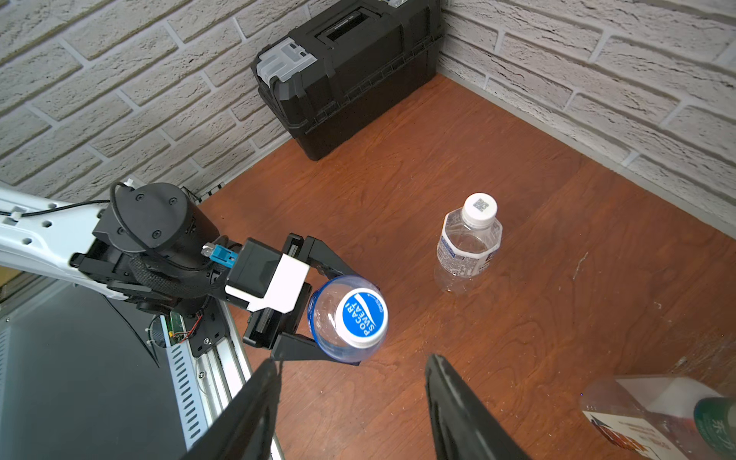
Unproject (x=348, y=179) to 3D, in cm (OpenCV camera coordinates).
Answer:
(-1.5, -9.8, 58.0)

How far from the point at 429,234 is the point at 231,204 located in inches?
17.89

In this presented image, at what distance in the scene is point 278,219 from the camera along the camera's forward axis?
1.865 feet

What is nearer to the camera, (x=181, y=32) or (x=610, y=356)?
(x=610, y=356)

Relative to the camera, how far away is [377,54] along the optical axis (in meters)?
0.53

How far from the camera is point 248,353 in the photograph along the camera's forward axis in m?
0.45

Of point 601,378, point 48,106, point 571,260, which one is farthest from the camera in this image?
point 48,106

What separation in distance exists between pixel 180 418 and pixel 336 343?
0.43m

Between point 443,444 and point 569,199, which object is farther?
point 569,199

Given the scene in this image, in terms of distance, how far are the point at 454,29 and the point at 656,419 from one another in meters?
0.68

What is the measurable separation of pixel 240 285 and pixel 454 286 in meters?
0.32

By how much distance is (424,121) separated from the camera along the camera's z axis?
2.007 feet

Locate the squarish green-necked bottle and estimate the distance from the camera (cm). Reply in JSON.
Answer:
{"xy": [637, 418], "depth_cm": 24.2}

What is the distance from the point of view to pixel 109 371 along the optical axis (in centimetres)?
48.6

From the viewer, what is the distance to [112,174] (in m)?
0.57

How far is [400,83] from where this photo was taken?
61.5 cm

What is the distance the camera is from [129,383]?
1.540 ft

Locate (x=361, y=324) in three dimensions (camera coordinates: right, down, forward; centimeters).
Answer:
(0.4, 6.1, 17.0)
